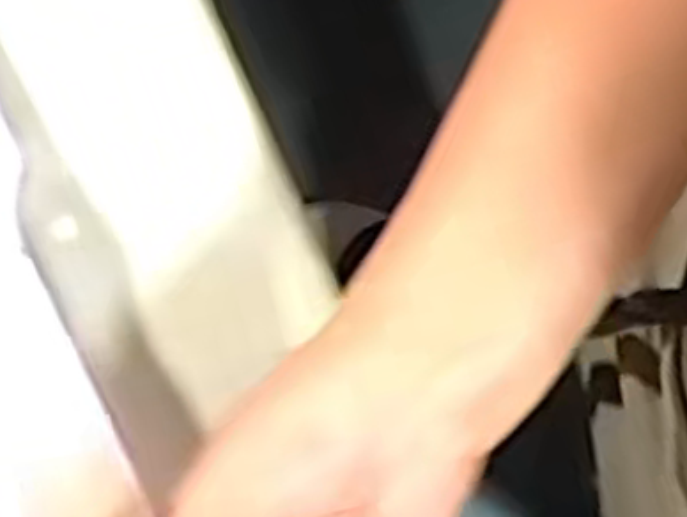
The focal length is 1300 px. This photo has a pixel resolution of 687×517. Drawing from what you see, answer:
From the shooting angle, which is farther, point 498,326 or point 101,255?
point 101,255

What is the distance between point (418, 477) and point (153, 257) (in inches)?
9.62

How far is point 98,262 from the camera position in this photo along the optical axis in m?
0.451

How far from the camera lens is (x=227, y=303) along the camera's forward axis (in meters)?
0.455

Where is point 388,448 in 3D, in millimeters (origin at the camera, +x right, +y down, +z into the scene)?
(12, 49, 340)

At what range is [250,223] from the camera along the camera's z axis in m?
0.462

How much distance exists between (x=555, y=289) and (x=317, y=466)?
3.02 inches

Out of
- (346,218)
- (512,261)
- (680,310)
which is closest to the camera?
(512,261)

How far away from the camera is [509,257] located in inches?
13.28

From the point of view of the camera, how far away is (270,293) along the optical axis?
18.00 inches

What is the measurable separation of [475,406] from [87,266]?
168 millimetres

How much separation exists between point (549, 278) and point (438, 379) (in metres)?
0.039

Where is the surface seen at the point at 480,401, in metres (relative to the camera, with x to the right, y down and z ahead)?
(0.035, 0.037, 0.340)

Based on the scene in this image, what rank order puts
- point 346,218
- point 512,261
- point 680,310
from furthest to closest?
point 346,218 > point 680,310 > point 512,261

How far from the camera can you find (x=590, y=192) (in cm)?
33.6

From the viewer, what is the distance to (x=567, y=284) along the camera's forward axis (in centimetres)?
34.0

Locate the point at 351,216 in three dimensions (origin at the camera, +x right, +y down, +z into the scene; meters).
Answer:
(0.007, -0.038, 1.196)

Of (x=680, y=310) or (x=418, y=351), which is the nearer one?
(x=418, y=351)

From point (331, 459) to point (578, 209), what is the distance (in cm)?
9.0

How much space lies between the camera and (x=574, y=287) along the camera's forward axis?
341 millimetres

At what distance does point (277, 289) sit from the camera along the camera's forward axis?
0.458 metres

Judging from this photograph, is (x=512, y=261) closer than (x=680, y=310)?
Yes
